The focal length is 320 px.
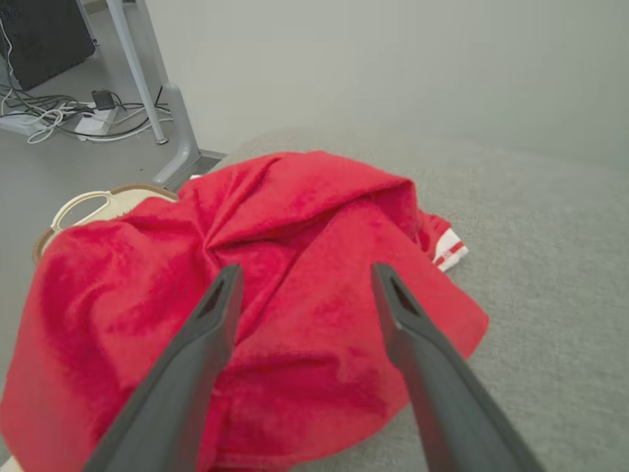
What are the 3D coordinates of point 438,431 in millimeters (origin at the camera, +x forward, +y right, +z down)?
(57, 23, 36)

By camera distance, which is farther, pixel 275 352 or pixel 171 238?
pixel 171 238

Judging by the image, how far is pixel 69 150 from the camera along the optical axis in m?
1.072

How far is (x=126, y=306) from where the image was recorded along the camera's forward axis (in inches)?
4.59

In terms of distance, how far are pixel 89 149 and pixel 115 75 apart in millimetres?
724

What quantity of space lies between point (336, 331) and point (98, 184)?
1058mm

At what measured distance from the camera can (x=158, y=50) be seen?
69.8cm

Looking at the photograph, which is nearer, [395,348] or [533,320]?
[395,348]

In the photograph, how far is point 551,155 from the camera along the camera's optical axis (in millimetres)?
561

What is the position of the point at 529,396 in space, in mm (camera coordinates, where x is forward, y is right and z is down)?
(130, 91, 68)

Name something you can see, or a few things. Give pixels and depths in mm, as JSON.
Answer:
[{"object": "table", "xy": [583, 294], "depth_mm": 164}, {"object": "dark box", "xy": [40, 32], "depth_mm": 1403}, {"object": "garment", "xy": [288, 210], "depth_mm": 137}]

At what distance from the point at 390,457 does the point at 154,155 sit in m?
1.114

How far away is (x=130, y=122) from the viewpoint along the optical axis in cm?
119.3

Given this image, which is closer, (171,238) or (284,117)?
(171,238)

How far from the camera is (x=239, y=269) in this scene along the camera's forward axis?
0.100m

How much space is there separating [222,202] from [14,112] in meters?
1.622

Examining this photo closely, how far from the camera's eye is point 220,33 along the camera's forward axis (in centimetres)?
63.0

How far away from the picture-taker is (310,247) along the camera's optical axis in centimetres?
13.5
